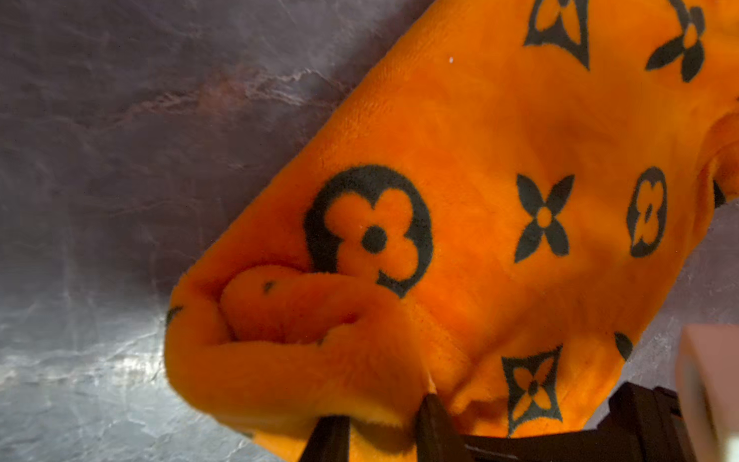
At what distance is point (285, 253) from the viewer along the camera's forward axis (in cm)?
11.3

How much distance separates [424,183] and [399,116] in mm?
27

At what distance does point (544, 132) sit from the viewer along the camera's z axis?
0.506 ft

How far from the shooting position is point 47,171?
0.096m

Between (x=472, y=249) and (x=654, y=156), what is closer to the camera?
(x=472, y=249)

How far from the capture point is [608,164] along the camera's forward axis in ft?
0.582

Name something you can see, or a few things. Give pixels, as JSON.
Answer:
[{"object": "thick roll", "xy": [303, 339]}]

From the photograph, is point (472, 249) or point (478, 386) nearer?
point (472, 249)

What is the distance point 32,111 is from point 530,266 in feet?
0.639

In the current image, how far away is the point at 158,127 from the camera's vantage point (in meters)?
0.104

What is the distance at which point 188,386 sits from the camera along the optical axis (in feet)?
0.280

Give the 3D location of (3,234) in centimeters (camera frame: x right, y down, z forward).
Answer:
(-9.9, 0.1, 9.5)

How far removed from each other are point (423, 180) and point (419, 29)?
51mm

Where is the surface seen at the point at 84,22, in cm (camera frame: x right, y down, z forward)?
(-7.6, -5.2, 9.2)

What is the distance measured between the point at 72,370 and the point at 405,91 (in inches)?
5.38

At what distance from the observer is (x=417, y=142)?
4.92 inches

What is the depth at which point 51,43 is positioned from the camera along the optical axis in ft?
0.296

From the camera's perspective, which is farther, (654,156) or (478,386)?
(654,156)
